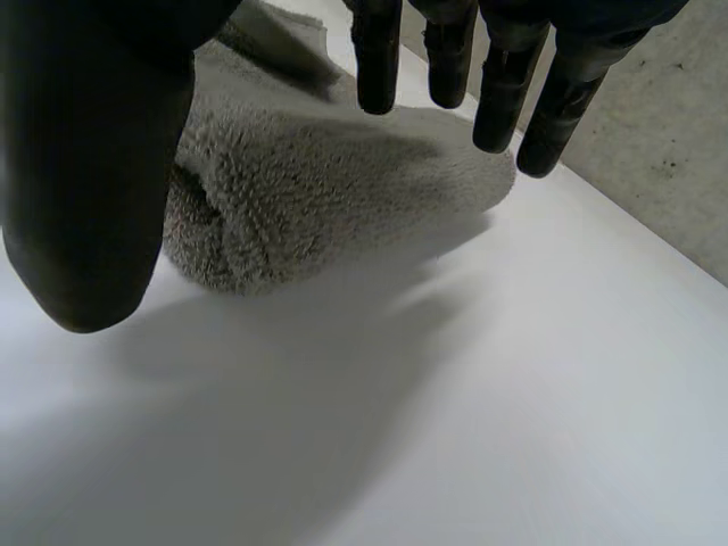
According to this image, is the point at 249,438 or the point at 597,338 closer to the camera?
the point at 249,438

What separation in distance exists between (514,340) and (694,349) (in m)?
0.203

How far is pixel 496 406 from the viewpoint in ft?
0.839

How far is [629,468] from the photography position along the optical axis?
0.260 m

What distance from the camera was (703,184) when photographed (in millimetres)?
552

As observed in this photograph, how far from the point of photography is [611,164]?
60.9 centimetres

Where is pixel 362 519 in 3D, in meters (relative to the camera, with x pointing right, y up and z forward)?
(0.001, -0.106, 0.188)

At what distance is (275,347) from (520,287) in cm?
19.6

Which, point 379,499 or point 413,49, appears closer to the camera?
point 379,499

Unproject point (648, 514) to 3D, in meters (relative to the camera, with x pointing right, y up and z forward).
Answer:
(0.158, -0.134, 0.243)

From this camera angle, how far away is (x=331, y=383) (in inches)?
9.14

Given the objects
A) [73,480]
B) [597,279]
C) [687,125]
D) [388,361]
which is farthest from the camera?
[687,125]

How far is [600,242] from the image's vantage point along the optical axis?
1.483 ft

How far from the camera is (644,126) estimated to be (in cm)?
57.6

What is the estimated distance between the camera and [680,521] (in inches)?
9.77

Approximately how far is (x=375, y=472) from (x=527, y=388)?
0.383 ft

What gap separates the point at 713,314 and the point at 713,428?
0.195 metres

